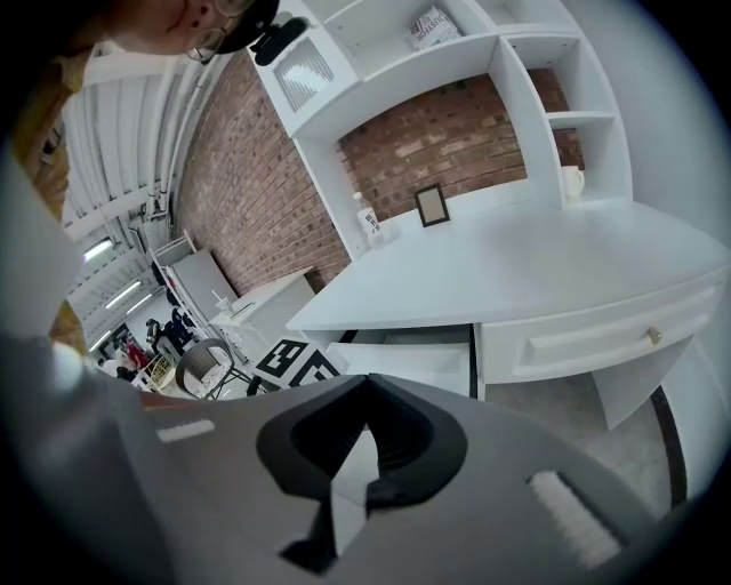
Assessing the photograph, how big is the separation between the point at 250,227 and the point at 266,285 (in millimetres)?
501

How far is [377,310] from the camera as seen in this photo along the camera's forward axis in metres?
0.27

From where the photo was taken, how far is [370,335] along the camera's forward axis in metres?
0.58

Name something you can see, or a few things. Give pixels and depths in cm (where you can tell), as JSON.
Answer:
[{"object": "bottle", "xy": [368, 216], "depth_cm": 57.9}, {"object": "small knob", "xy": [655, 335]}, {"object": "open drawer", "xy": [411, 357], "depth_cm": 32.5}, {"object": "mug", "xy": [570, 179]}]

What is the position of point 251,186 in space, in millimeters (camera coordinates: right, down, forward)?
(-806, -726, 955)

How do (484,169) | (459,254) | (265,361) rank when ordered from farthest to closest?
(484,169), (459,254), (265,361)

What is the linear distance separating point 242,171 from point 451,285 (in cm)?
146.3

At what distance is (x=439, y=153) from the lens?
1.772 ft

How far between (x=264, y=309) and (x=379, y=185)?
0.82 m

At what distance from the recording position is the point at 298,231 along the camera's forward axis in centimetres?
102.9

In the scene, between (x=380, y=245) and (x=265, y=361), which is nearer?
(x=265, y=361)

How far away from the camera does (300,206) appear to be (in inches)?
36.08

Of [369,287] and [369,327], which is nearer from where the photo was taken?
[369,327]

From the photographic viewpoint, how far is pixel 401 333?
59.1cm

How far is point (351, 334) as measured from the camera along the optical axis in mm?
536

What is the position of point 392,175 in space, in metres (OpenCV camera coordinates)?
(0.106, -0.500, 0.658)

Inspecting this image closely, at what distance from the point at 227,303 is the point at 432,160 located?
134.7 centimetres

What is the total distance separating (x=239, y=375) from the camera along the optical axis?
1.22 meters
